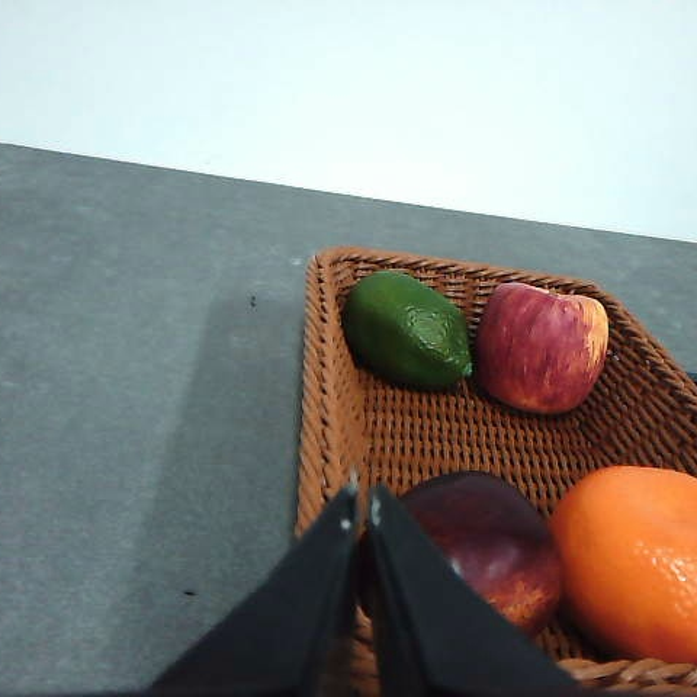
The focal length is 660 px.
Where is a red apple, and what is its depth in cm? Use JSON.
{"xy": [542, 340], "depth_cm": 34.3}
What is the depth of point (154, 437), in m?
0.325
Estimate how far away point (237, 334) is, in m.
0.424
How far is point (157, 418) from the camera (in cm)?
33.8
